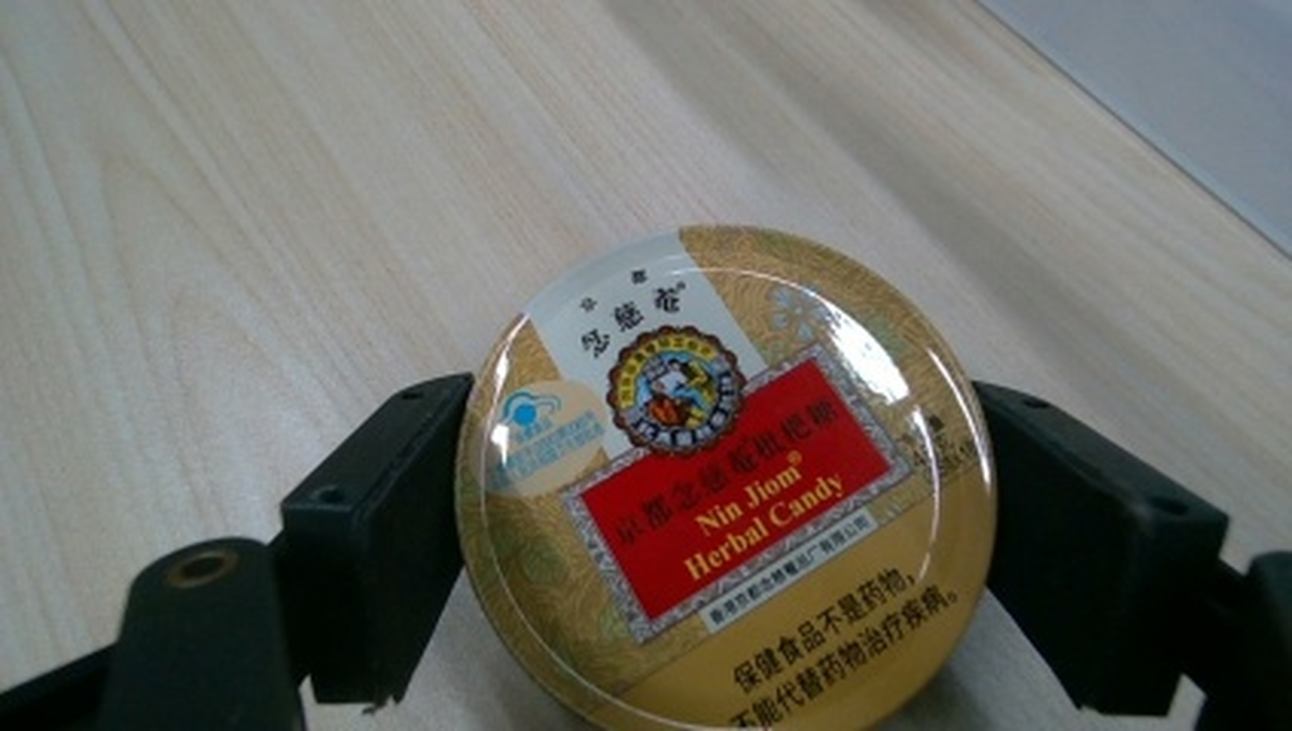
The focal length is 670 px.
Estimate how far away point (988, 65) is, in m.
0.133
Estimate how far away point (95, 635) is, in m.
0.105
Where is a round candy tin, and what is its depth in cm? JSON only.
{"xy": [729, 497], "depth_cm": 7.2}
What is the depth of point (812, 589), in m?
0.068
